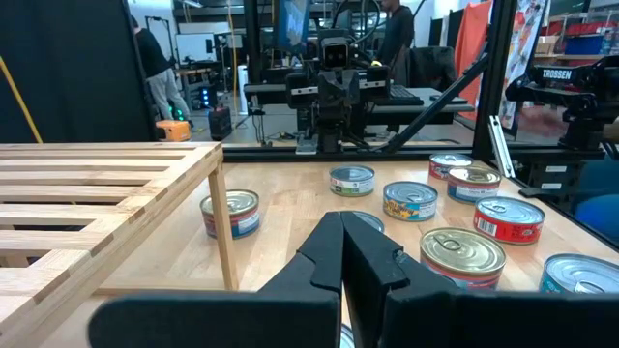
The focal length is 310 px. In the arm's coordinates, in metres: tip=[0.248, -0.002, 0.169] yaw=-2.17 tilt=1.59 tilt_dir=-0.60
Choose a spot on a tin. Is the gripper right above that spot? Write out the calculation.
Tin: pixel (462, 255)
Going straight down, the gripper lands: below the image
Gap right in the image ≈ 0.143 m
Gap up in the image ≈ 0.186 m
Image right, in the arm's axes = (cos(yaw), sin(yaw)) = (cos(-2.17), sin(-2.17)) = (-0.564, -0.826)
Image up, in the arm's axes = (-sin(yaw), cos(yaw)) = (0.826, -0.564)
Move = gap right * image right + gap up * image up = 0.143 * (-0.564, -0.826) + 0.186 * (0.826, -0.564) = (0.073, -0.223) m
New position = tip + move = (0.248, -0.002) + (0.073, -0.223) = (0.321, -0.225) m
Distance to move = sqrt(0.073^2 + (-0.223)^2) = 0.235 m
Lined up (within 0.02 m)? 0.235 >= 0.02, so no
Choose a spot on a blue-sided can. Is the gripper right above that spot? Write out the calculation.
Blue-sided can: pixel (578, 274)
Going straight down, the gripper lands: below the image
Gap right in the image ≈ 0.252 m
Gap up in the image ≈ 0.168 m
Image right, in the arm's axes = (cos(yaw), sin(yaw)) = (cos(-2.17), sin(-2.17)) = (-0.564, -0.826)
Image up, in the arm's axes = (-sin(yaw), cos(yaw)) = (0.826, -0.564)
Move = gap right * image right + gap up * image up = 0.252 * (-0.564, -0.826) + 0.168 * (0.826, -0.564) = (-0.003, -0.303) m
New position = tip + move = (0.248, -0.002) + (-0.003, -0.303) = (0.245, -0.305) m
Distance to move = sqrt((-0.003)^2 + (-0.303)^2) = 0.303 m
Lined up (within 0.02 m)? 0.303 >= 0.02, so no
